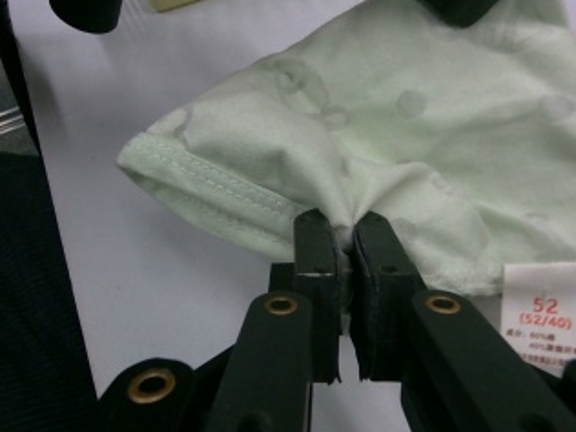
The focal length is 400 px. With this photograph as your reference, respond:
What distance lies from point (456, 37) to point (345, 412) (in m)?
0.113

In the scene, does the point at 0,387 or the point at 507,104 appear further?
the point at 0,387

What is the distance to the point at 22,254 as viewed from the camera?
0.249 meters

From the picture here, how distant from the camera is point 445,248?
0.096 metres

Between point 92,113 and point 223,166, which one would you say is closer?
point 223,166

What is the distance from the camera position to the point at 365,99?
0.388 ft

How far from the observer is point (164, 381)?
0.189 ft

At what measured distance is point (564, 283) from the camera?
0.273 feet

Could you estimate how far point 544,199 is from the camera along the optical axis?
0.095 m

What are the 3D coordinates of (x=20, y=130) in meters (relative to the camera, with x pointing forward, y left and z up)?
(1.116, 0.739, 0.238)

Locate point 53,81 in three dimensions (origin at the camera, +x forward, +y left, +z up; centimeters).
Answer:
(21.7, 12.7, 7.3)

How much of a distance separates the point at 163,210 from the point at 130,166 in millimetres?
56

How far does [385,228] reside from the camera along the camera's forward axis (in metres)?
0.092

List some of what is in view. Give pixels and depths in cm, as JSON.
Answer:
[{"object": "fabric", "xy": [390, 141], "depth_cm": 11.7}, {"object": "white size label", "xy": [547, 316], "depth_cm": 8.3}]

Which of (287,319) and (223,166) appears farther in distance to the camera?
(223,166)

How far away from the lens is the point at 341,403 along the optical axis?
122 mm

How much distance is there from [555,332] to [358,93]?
0.080 metres

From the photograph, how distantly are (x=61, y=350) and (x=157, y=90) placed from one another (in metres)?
0.152
